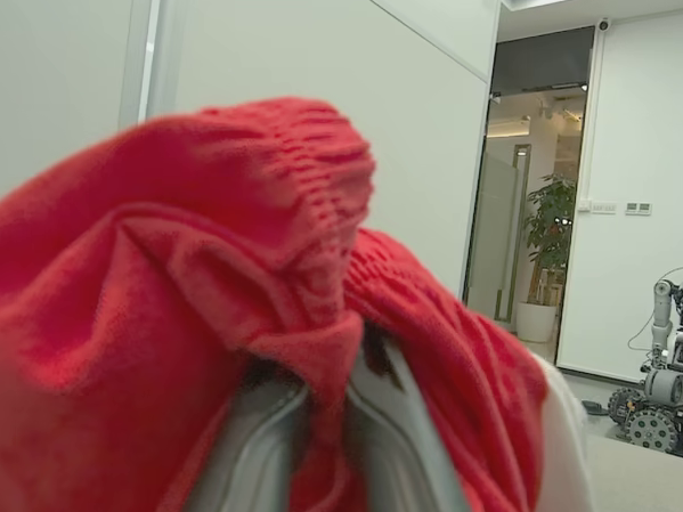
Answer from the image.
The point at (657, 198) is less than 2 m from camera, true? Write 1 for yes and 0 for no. 0
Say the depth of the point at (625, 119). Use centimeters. Roughly 404.0 cm from the viewpoint.
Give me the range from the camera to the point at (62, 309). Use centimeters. Looks like 8.0 cm.
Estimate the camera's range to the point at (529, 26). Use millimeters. Approximately 4479 mm.
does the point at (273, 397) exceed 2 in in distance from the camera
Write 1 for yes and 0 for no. 1
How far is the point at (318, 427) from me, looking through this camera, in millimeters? Roughly 81 mm from the viewpoint.
